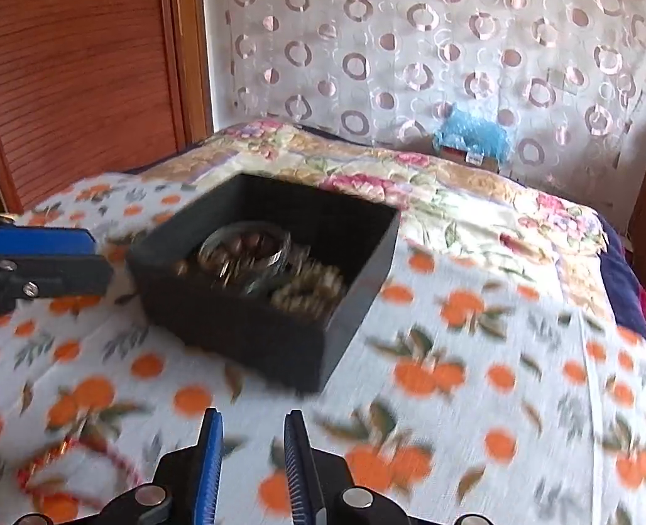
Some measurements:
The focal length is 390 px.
**Question:** between the point at (4,61) and pixel (16,286) which is further from camera
**Answer:** The point at (4,61) lies farther out.

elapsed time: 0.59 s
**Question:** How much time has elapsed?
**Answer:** The elapsed time is 0.59 s.

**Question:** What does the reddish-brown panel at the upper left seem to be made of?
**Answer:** It seems to be made of wood.

**Question:** Who's farther from the camera here, pixel (182,195) or pixel (254,343)?
**Answer:** Pixel (182,195) is more distant.

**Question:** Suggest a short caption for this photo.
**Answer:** Robot gripper near an open box of jewelry

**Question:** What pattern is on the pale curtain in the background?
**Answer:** Rings and dots

